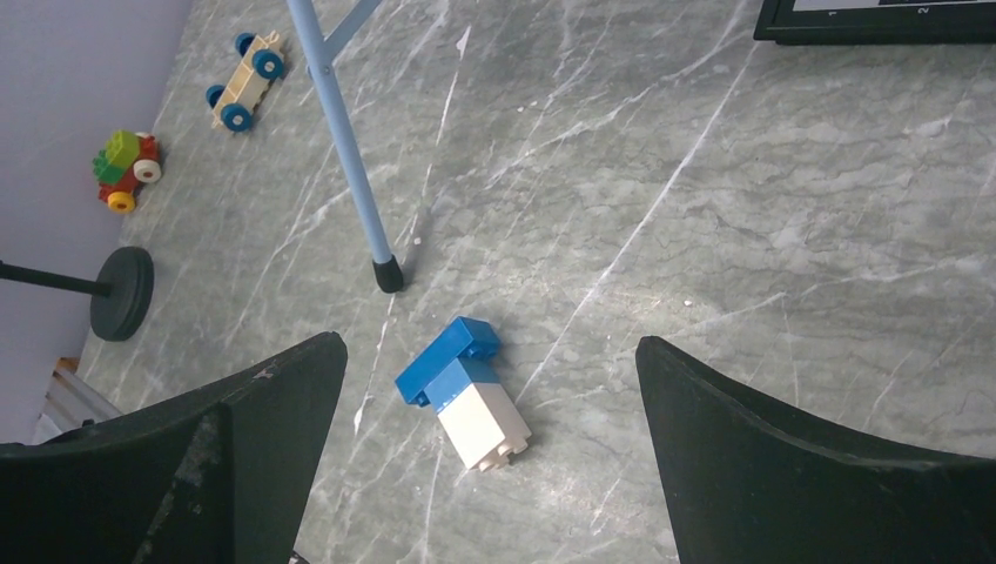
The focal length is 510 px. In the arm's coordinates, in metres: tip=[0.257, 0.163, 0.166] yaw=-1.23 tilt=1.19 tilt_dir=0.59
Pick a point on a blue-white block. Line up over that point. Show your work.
Blue-white block: pixel (464, 394)
Spot straight below the gripper: (650, 374)
Gap right in the picture ~ -0.101 m
Gap up in the picture ~ -0.009 m
Picture right, in the arm's axes = (cos(yaw), sin(yaw)) = (cos(-1.23), sin(-1.23)) = (0.334, -0.942)
Picture up, in the arm's axes = (-sin(yaw), cos(yaw)) = (0.942, 0.334)
Move = gap right * picture right + gap up * picture up = -0.101 * (0.334, -0.942) + (-0.009) * (0.942, 0.334) = (-0.042, 0.092) m
Target = tip + move = (0.257, 0.163) + (-0.042, 0.092) = (0.215, 0.255) m
Distance to move = sqrt((-0.042)**2 + 0.092**2) = 0.101 m
Already lined up (within 0.02 m)? 0.101 >= 0.02, so no
